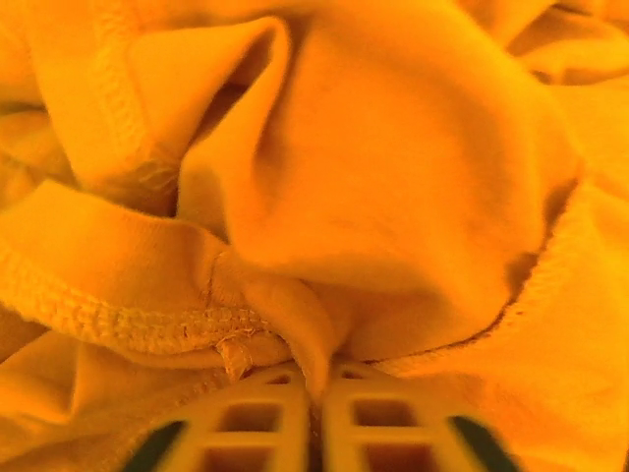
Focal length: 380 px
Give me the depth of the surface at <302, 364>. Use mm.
Around 78 mm.

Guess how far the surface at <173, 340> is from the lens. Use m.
Estimated at 0.080 m.

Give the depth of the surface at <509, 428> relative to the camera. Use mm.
I'd estimate 94 mm.

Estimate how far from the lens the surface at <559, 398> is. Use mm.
Somewhere near 91 mm.

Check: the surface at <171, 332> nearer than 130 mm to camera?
Yes.

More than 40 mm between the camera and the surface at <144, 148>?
Yes.

